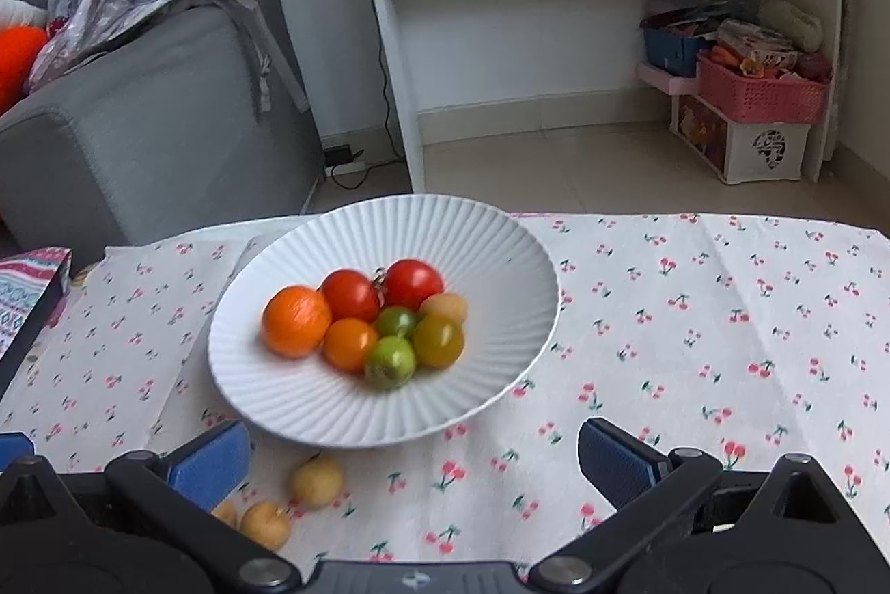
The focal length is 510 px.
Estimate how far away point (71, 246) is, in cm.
47.5
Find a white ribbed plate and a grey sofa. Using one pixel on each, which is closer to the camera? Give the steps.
White ribbed plate: at (514, 257), depth ≈ 31.3 cm
Grey sofa: at (145, 128), depth ≈ 50.0 cm
Comparison: 31.3 < 50.0
Answer: white ribbed plate
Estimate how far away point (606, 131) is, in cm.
123.8
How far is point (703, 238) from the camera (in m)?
0.344
